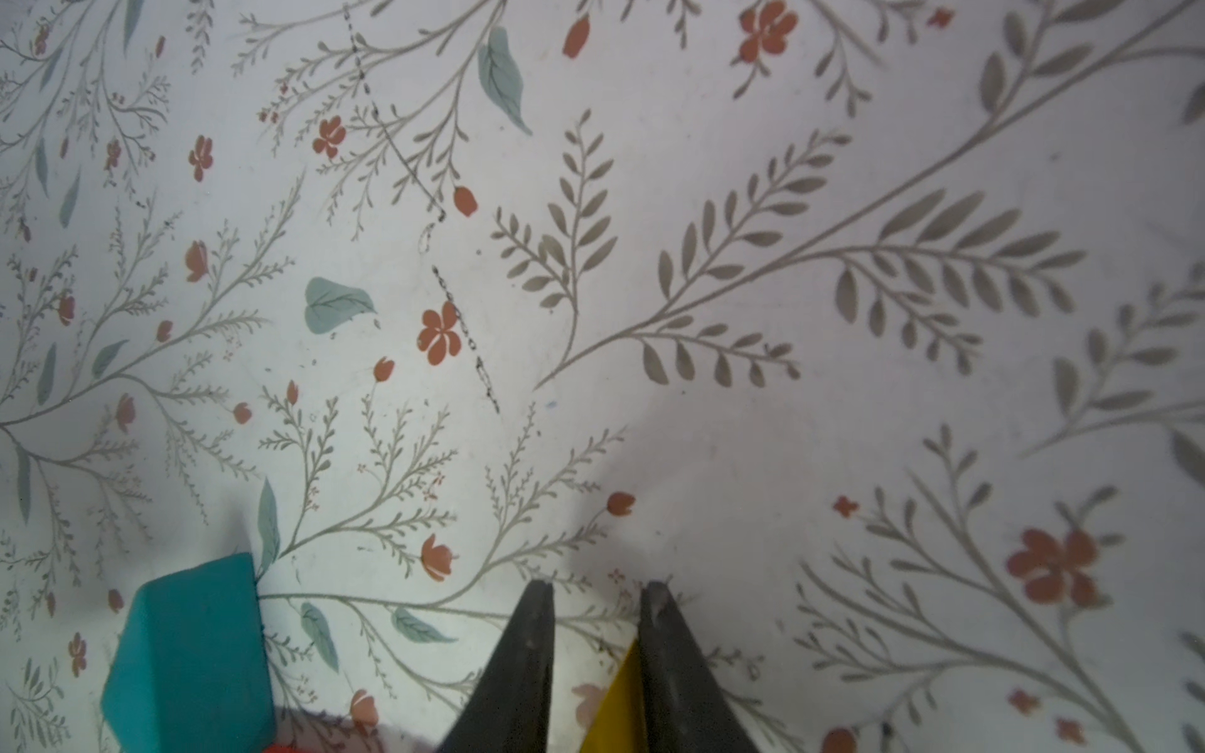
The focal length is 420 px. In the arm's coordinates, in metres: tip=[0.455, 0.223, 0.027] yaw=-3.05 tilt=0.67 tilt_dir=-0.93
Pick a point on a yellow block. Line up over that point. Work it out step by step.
Yellow block: pixel (617, 730)
Going straight down, the gripper lands at: (612, 595)
Offset right in the image ≈ 0.009 m
Offset up in the image ≈ -0.014 m
Image right, in the arm's axes = (cos(yaw), sin(yaw)) = (cos(-3.05), sin(-3.05)) = (-0.996, -0.091)
Image up, in the arm's axes = (-sin(yaw), cos(yaw)) = (0.091, -0.996)
Move = offset right × image right + offset up × image up = 0.009 × (-0.996, -0.091) + (-0.014) × (0.091, -0.996) = (-0.010, 0.013) m
Target = tip + move = (0.455, 0.223) + (-0.010, 0.013) = (0.445, 0.236) m
Distance to move = √((-0.010)² + 0.013²) = 0.016 m
Lined up before moving (within 0.02 m)? 0.016 < 0.02, so yes
